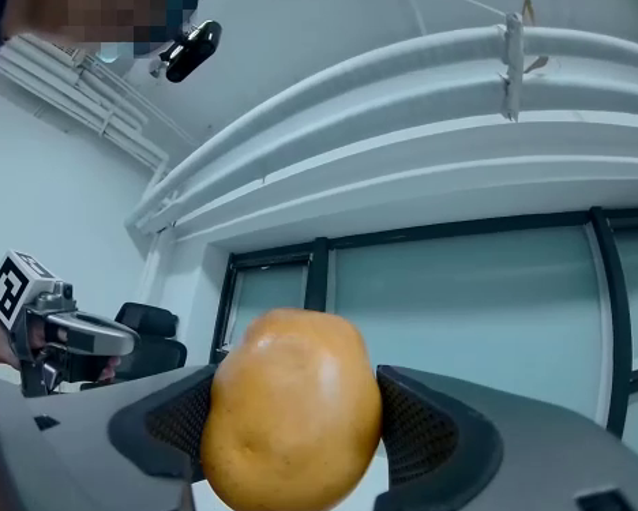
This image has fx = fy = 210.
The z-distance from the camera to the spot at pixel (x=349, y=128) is 86.0 cm.
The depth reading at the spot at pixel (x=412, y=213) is 106.5 cm.
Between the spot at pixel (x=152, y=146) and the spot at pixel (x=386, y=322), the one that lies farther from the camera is the spot at pixel (x=152, y=146).
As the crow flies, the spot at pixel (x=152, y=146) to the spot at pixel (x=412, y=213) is 263.1 cm.
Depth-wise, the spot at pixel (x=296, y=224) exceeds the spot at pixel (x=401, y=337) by 22.1 cm.
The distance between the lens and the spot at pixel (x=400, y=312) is 111.7 cm.
